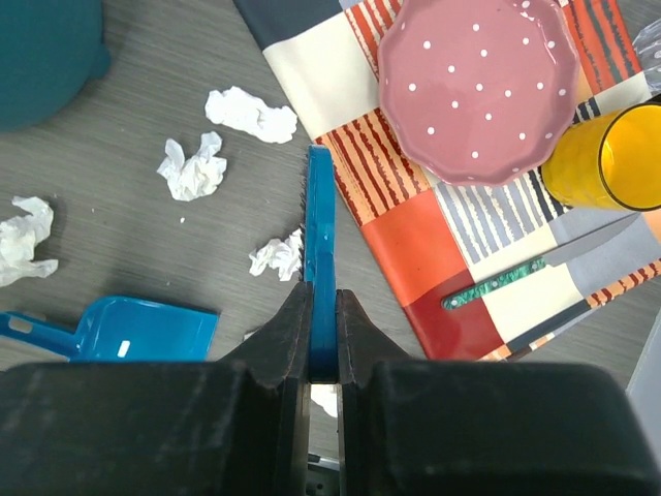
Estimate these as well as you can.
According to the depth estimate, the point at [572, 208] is 16.4 inches from the camera.
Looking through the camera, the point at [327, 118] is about 14.8 inches away.
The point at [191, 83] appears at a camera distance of 14.4 inches.
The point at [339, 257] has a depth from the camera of 15.7 inches.
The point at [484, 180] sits 15.2 inches from the camera.
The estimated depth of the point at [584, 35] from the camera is 15.5 inches.
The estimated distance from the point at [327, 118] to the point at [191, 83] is 5.0 inches.
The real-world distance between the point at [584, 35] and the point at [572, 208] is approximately 6.7 inches.
